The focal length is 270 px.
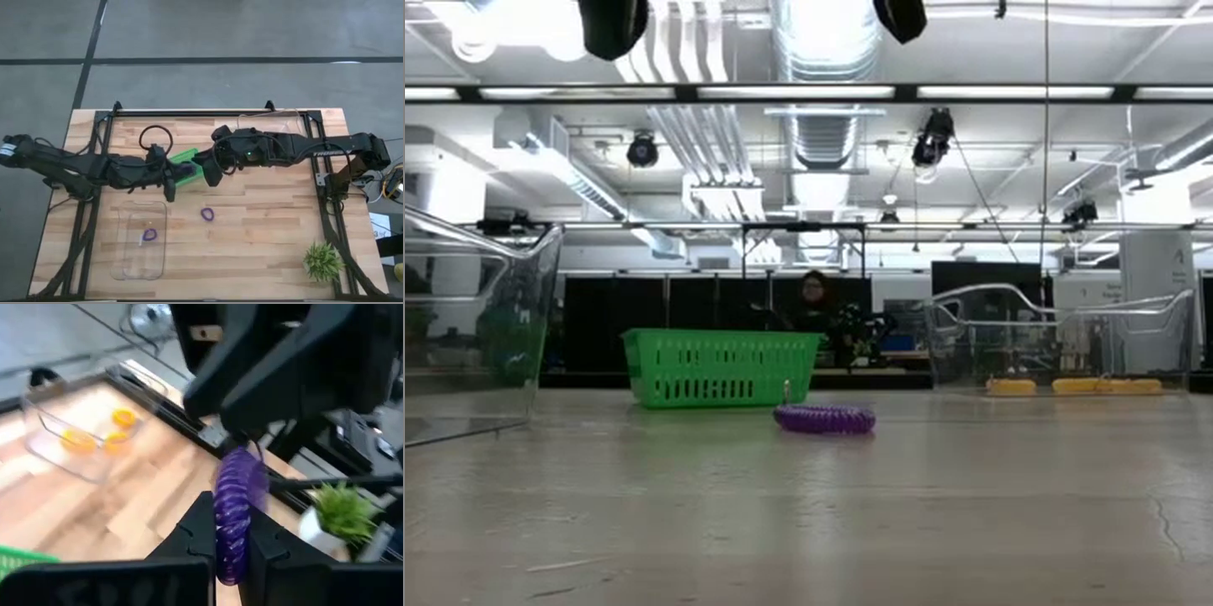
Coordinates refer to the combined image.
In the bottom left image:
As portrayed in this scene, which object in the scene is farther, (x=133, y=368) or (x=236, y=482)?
(x=133, y=368)

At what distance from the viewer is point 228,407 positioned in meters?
0.091

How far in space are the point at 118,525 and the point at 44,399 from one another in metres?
0.312

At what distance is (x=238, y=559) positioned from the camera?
0.248 feet

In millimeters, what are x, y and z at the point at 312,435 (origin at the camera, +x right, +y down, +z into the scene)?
(361, -63, 889)

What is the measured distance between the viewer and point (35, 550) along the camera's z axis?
1.123 feet

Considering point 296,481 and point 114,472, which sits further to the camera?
point 296,481

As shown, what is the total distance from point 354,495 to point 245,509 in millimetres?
529

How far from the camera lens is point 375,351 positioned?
4.21 inches

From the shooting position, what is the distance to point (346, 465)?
856mm

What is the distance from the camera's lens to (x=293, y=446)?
3.080 feet

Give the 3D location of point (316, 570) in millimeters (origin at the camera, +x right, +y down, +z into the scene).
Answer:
(18, 18, 42)

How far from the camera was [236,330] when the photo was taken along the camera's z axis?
121 millimetres

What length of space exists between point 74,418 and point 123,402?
5.60 inches

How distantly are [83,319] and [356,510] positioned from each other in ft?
9.978

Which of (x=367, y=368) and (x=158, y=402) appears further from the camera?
(x=158, y=402)

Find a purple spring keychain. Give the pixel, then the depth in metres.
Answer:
[233,506], 0.085 metres

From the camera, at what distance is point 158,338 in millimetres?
3070
